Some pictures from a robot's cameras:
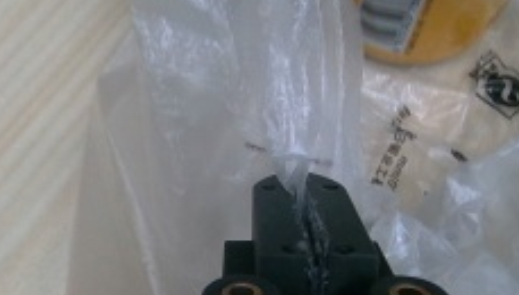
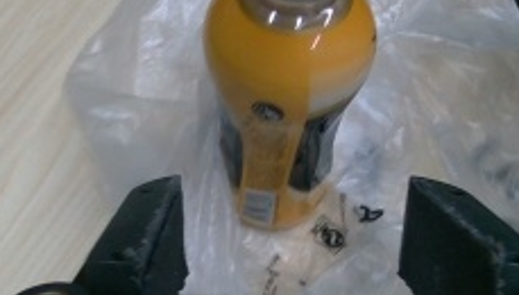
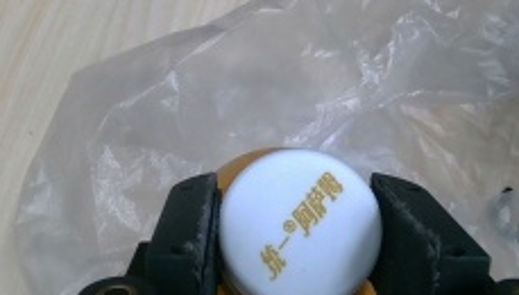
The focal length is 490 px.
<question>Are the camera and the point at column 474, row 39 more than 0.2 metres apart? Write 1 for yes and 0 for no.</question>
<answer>1</answer>
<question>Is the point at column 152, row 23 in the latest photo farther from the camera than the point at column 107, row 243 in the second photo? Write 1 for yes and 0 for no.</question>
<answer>1</answer>
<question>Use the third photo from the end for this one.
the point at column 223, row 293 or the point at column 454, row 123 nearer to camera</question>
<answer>point at column 223, row 293</answer>
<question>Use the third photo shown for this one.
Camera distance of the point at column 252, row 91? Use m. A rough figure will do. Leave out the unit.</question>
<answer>0.24</answer>
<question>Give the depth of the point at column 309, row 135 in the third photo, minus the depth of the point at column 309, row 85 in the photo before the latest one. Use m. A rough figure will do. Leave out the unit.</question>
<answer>0.09</answer>
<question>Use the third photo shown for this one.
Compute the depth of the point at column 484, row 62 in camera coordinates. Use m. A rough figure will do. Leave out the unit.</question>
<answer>0.27</answer>
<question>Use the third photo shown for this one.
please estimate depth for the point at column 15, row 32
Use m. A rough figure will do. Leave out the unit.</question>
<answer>0.29</answer>
